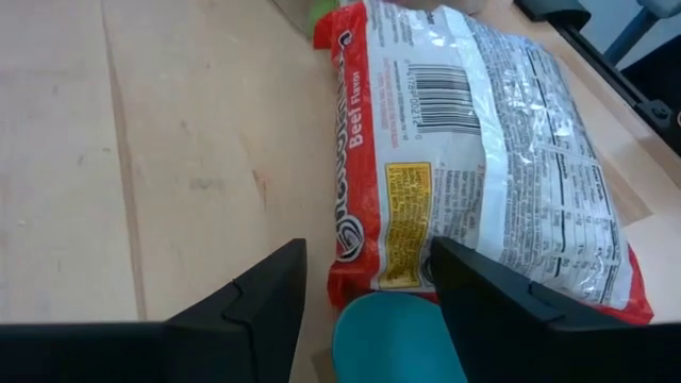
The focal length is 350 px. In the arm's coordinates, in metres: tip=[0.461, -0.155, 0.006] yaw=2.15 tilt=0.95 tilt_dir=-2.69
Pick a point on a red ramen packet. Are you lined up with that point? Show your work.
Red ramen packet: pixel (467, 160)
Spot straight below the gripper: (374, 254)
Offset right in the image ≈ 0.023 m
Offset up in the image ≈ 0.021 m
Image right, in the arm's axes = (cos(yaw), sin(yaw)) = (cos(2.15), sin(2.15)) = (-0.547, 0.837)
Image up, in the arm's axes = (-sin(yaw), cos(yaw)) = (-0.837, -0.547)
Move = offset right · image right + offset up · image up = 0.023 · (-0.547, 0.837) + 0.021 · (-0.837, -0.547) = (-0.030, 0.008) m
Target = tip + move = (0.461, -0.155) + (-0.030, 0.008) = (0.431, -0.147) m
Length of the move = √((-0.030)² + 0.008²) = 0.031 m
Lined up (within 0.02 m)? 0.031 ≥ 0.02, so no
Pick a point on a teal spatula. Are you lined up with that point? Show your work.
Teal spatula: pixel (399, 340)
Spot straight below the gripper: (374, 254)
Offset right in the image ≈ 0.006 m
Offset up in the image ≈ -0.026 m
Image right, in the arm's axes = (cos(yaw), sin(yaw)) = (cos(2.15), sin(2.15)) = (-0.547, 0.837)
Image up, in the arm's axes = (-sin(yaw), cos(yaw)) = (-0.837, -0.547)
Move = offset right · image right + offset up · image up = 0.006 · (-0.547, 0.837) + (-0.026) · (-0.837, -0.547) = (0.018, 0.019) m
Target = tip + move = (0.461, -0.155) + (0.018, 0.019) = (0.479, -0.136) m
Length of the move = √(0.018² + 0.019²) = 0.026 m
Lined up (within 0.02 m)? 0.026 ≥ 0.02, so no
